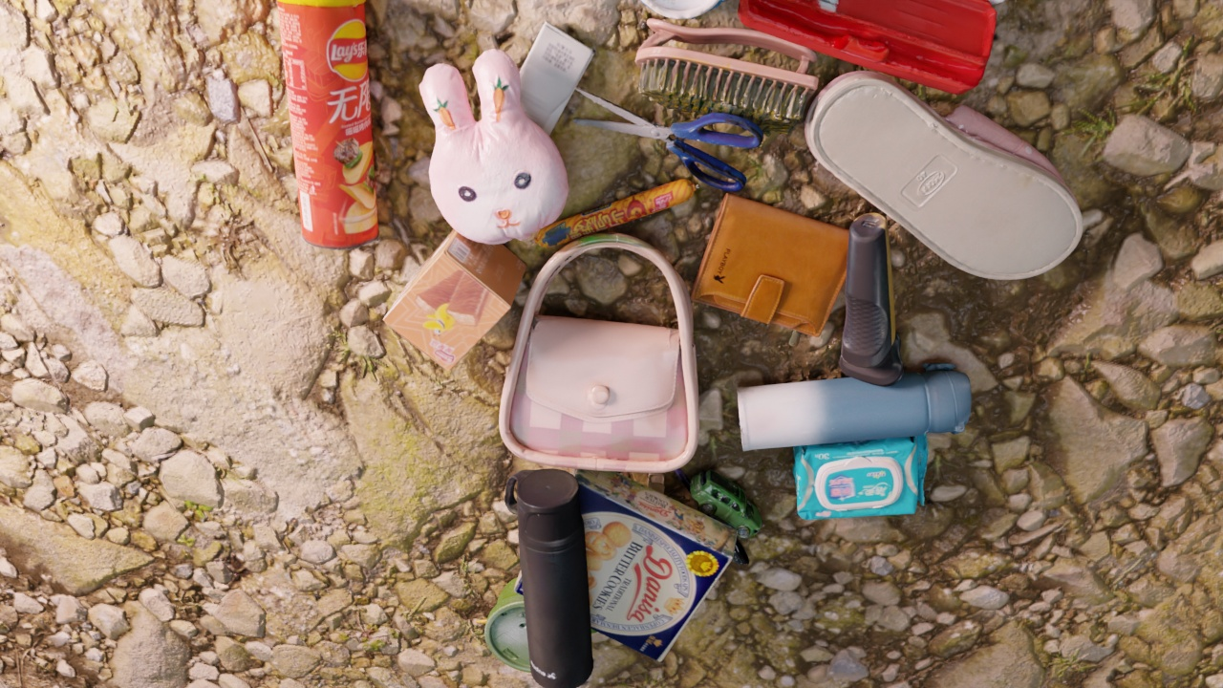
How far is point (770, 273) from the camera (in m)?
0.792
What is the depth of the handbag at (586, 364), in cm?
83.9
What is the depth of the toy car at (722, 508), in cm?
93.2
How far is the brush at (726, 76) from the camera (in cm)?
71.4
